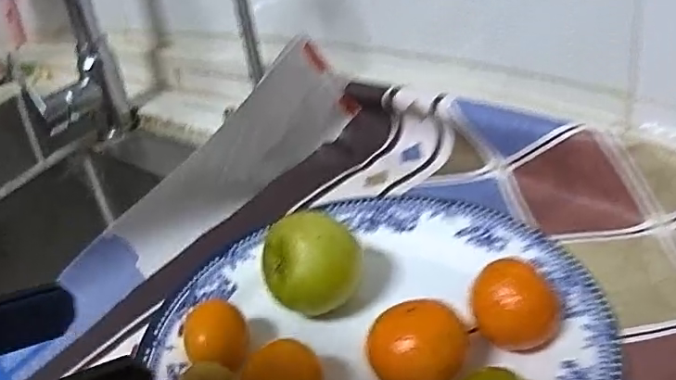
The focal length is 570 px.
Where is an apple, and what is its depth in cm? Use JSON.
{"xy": [311, 257], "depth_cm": 25.3}
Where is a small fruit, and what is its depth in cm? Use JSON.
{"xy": [418, 340], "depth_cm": 21.9}
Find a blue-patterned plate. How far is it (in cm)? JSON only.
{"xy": [424, 248], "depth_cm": 30.6}
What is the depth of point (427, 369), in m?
0.218
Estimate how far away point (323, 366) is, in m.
0.253
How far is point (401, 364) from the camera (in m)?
0.220
